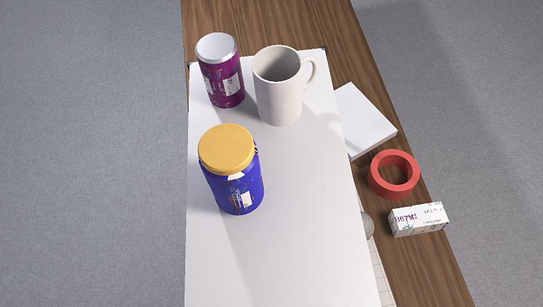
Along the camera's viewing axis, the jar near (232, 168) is 0.470 m out.
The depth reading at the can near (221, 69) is 0.604 m.
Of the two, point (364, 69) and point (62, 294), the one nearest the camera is point (364, 69).
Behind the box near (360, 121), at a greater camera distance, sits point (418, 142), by 0.732 m.
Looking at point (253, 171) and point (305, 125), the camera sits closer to point (253, 171).
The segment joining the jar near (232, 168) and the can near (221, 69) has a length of 0.201 m.
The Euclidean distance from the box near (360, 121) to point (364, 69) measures 0.195 m.
